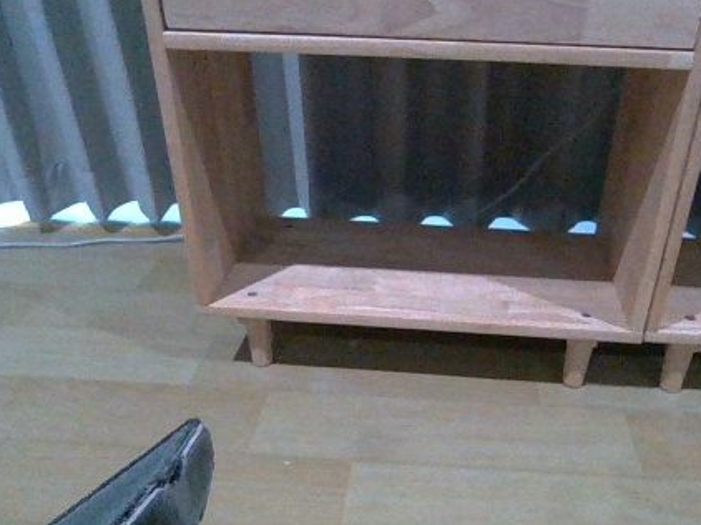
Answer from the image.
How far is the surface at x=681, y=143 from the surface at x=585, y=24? 0.173 meters.
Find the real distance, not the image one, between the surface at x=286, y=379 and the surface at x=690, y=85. 0.646 meters.
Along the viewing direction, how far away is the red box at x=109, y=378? I can't answer that: there isn't a red box in the photo.
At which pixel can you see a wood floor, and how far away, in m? x=467, y=517, 0.740 meters
